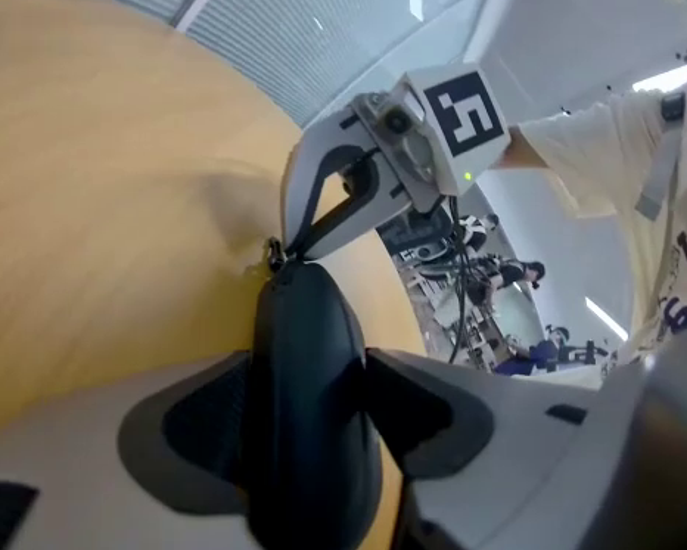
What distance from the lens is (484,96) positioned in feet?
0.40

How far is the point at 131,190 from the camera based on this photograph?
9.6cm

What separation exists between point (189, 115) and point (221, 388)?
26.7 cm

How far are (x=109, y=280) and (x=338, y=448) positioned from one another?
128mm

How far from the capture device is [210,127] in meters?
0.19

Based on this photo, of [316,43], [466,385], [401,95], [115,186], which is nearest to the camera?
[466,385]

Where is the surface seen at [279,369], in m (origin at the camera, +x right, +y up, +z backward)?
(-0.027, -0.042, -0.093)

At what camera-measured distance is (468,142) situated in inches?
5.35

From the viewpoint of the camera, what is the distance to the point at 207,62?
263 mm

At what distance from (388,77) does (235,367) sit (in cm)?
157.2

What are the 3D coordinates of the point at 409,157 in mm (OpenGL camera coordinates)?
(52, 87, -153)

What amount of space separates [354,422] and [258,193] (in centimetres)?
21.8

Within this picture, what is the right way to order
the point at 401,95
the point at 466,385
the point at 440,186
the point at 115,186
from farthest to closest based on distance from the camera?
the point at 440,186 → the point at 401,95 → the point at 115,186 → the point at 466,385

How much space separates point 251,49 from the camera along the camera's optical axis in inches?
17.49

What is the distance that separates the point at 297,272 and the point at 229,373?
6.2cm

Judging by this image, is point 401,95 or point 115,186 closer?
point 115,186

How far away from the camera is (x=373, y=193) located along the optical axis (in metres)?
0.17

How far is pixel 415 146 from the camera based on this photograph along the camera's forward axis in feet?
0.49

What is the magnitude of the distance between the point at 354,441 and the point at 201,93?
1.276ft

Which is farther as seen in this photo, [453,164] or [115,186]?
[453,164]

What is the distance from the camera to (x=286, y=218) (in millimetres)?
149

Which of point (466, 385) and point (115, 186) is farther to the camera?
point (115, 186)

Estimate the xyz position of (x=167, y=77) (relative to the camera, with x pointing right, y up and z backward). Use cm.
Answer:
(-21.3, 24.6, -15.7)
